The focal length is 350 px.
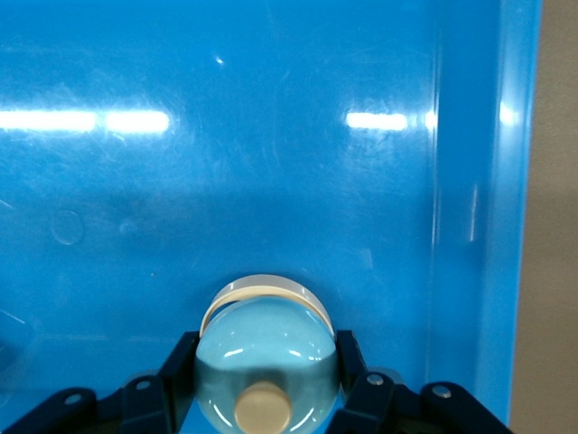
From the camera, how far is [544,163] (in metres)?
0.158

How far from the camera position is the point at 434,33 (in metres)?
0.148

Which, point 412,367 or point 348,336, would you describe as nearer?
point 348,336

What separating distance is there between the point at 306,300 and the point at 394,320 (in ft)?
0.169

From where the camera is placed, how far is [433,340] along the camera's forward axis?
0.534ft

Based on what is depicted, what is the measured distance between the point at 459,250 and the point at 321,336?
0.224 feet

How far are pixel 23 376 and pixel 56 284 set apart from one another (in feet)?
0.177

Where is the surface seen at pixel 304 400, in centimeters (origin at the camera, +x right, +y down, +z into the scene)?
(0.5, 6.2, 12.0)

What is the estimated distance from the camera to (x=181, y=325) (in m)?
0.171

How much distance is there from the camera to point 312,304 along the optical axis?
143 millimetres

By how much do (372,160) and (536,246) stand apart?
88mm

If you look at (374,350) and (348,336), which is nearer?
(348,336)

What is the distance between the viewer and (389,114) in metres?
0.153

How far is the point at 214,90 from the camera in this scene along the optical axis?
155 mm

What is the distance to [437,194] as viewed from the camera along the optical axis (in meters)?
0.155

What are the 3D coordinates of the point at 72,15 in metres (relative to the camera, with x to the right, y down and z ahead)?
(-0.096, -0.089, 0.152)
